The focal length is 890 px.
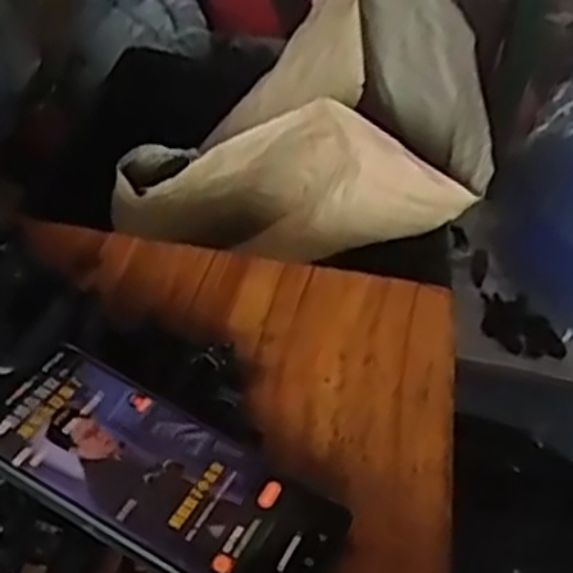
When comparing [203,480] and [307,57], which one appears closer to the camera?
[203,480]

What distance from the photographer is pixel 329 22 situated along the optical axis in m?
0.857

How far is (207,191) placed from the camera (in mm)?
795

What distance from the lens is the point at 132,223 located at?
32.46 inches

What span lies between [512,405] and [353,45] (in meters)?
0.375

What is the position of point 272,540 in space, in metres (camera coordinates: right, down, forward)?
(-0.006, 0.109, 0.375)

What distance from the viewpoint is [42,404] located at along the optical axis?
39.0cm

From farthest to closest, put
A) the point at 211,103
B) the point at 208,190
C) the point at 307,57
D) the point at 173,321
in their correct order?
the point at 211,103
the point at 307,57
the point at 208,190
the point at 173,321

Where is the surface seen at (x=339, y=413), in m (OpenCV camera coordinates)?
(0.028, 0.067, 0.466)

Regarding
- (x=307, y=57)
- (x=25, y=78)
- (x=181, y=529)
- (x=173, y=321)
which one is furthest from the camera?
(x=25, y=78)

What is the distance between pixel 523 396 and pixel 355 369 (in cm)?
44.6

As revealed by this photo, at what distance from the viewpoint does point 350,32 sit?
0.831 m

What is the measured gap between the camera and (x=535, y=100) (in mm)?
1115

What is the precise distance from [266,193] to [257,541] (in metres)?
0.557

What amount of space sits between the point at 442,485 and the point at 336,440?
0.057 m

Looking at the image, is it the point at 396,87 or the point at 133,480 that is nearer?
the point at 133,480

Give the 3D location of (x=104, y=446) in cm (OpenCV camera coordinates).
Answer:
(-8.0, 7.0, 38.2)

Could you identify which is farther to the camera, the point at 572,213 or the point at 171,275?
the point at 572,213

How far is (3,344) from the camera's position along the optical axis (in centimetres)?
42.6

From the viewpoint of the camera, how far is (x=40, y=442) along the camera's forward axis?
371 millimetres

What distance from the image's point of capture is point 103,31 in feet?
5.360

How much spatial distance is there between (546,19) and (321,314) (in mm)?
607
